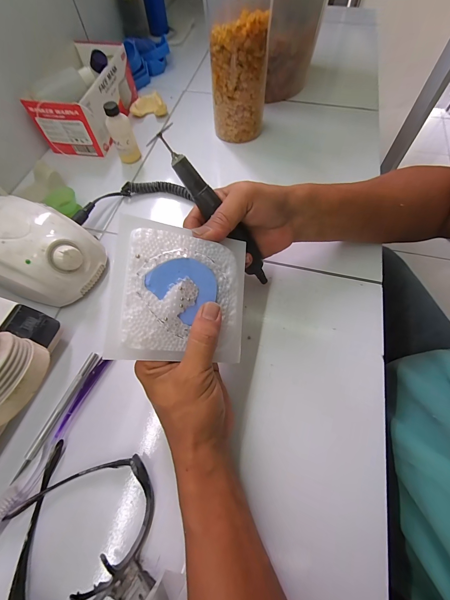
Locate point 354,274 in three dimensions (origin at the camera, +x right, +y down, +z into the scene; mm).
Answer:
(173, -34, 352)

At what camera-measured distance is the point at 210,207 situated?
26.5 centimetres

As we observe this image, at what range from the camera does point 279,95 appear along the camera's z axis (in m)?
0.534

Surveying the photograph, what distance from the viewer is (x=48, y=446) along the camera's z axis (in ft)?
0.866

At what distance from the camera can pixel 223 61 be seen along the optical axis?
0.379 metres

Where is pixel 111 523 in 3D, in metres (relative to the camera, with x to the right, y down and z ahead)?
(-0.105, 0.206, 0.242)

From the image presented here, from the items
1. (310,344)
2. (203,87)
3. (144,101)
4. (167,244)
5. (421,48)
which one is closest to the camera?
(167,244)

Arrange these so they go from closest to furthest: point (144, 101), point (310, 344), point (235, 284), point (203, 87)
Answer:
point (235, 284) < point (310, 344) < point (144, 101) < point (203, 87)

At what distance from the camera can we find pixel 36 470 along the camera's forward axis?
10.05 inches

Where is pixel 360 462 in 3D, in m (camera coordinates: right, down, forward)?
(0.132, 0.158, 0.254)

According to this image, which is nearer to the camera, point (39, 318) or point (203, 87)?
point (39, 318)

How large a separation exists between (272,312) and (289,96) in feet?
1.604

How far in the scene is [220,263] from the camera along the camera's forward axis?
25.1 cm

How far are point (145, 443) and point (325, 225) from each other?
0.310 m

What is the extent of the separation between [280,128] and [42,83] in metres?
0.408

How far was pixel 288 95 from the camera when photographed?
539 millimetres

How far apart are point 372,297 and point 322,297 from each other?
6.3 cm

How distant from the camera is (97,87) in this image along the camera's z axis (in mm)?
430

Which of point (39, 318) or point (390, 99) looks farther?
point (390, 99)

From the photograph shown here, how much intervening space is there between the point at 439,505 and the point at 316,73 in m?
0.732

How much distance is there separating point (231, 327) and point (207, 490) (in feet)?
0.436

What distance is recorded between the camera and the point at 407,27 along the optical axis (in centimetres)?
106.1
